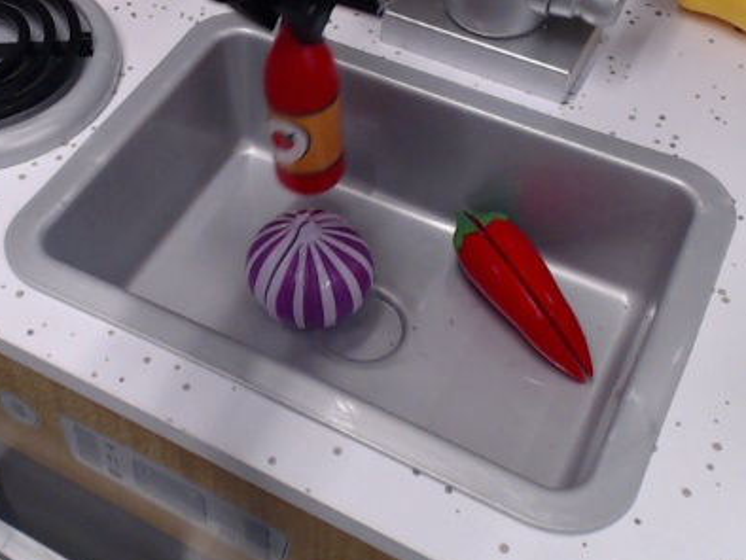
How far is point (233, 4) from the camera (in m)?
0.460
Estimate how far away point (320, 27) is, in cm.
44.8
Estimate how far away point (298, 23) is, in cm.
44.6
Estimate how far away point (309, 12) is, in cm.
43.1
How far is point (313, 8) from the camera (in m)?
0.433
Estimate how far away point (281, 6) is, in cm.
43.3
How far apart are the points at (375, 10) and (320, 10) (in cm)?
2.7
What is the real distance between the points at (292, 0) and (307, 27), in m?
0.019
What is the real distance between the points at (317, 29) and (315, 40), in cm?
1.8
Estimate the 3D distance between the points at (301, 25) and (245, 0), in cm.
3.2
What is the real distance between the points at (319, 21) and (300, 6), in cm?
1.7
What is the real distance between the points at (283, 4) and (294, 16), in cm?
0.8
